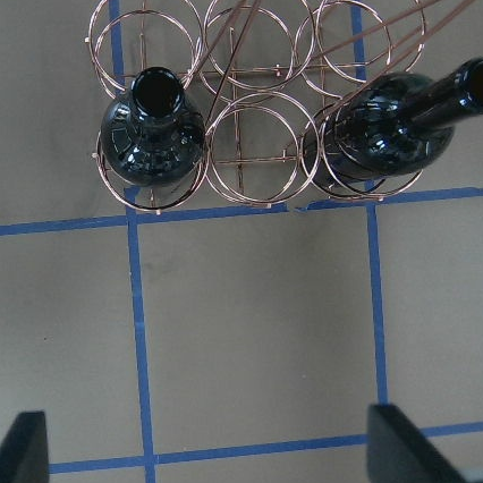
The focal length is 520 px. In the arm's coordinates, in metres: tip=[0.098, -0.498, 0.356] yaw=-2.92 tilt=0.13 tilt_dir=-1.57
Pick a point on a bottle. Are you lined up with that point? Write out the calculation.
Bottle: at (153, 128)
Going straight down, the gripper lands at: (169, 295)
Offset right in the image ≈ -0.013 m
Offset up in the image ≈ 0.115 m
Image right, in the arm's axes = (cos(yaw), sin(yaw)) = (cos(-2.92), sin(-2.92)) = (-0.976, -0.220)
Image up, in the arm's axes = (-sin(yaw), cos(yaw)) = (0.220, -0.976)
Move = offset right * image right + offset up * image up = -0.013 * (-0.976, -0.220) + 0.115 * (0.220, -0.976) = (0.038, -0.109) m
Goal = tip + move = (0.098, -0.498) + (0.038, -0.109) = (0.136, -0.607) m
Distance to move = sqrt(0.038^2 + (-0.109)^2) = 0.115 m
Lined up (within 0.02 m)? 0.115 >= 0.02, so no
